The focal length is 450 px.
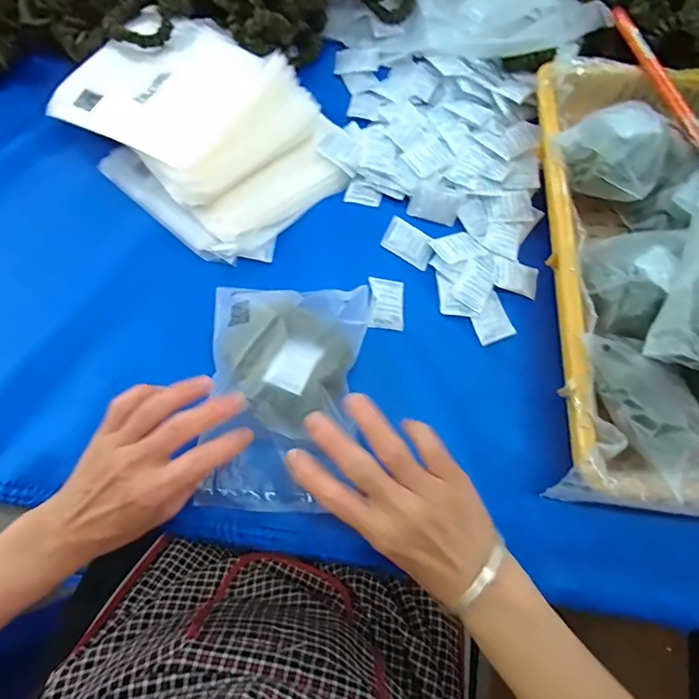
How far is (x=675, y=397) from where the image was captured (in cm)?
33.0

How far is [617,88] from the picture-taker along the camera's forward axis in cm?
43.8

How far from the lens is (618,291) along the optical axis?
36.7cm

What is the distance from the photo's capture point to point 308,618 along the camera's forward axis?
419 millimetres

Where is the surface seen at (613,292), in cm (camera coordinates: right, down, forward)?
(21.8, -4.7, 36.9)

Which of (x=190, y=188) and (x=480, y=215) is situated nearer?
(x=190, y=188)

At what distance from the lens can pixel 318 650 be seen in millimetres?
375

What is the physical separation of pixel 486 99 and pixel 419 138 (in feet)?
0.33

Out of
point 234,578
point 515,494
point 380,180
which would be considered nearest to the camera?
point 515,494

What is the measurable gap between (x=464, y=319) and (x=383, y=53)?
0.31m

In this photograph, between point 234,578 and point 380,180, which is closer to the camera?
point 380,180

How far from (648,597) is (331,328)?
12.37 inches

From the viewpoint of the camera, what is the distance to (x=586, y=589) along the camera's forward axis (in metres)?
0.34

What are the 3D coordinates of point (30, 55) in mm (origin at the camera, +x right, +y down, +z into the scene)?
(-329, -303, 462)

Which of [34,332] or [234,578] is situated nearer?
[34,332]

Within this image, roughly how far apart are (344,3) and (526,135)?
0.824 feet

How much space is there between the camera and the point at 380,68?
476mm

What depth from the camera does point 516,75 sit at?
1.547ft

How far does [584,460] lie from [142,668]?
369 mm

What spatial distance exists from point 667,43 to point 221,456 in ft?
1.77

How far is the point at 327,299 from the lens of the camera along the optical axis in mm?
364

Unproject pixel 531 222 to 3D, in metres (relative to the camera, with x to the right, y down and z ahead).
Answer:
(0.178, -0.124, 0.437)

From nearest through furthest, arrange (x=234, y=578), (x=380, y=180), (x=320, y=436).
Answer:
1. (x=320, y=436)
2. (x=380, y=180)
3. (x=234, y=578)
